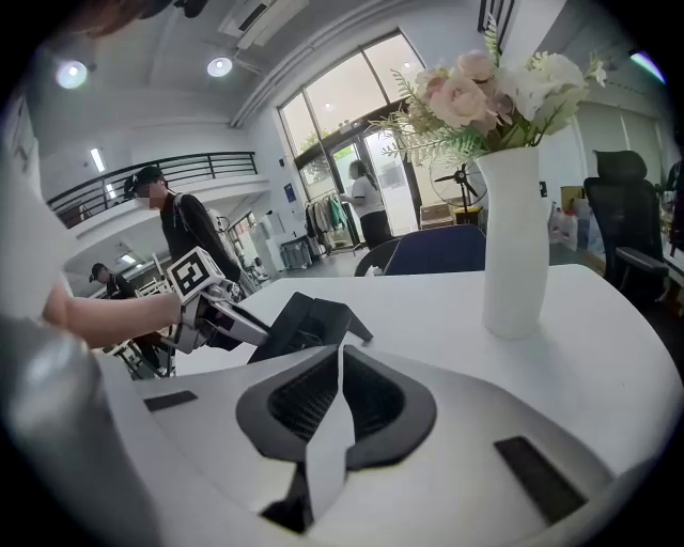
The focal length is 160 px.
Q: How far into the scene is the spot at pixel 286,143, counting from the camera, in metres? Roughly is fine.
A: 3.4 meters.
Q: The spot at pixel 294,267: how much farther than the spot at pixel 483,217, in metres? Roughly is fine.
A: 2.1 meters.
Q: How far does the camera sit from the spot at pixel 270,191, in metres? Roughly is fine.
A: 4.1 meters.
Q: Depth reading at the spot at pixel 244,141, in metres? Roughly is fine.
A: 3.6 meters.
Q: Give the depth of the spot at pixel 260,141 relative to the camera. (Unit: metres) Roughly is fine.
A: 3.6 meters.
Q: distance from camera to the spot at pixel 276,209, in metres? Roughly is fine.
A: 4.3 meters.
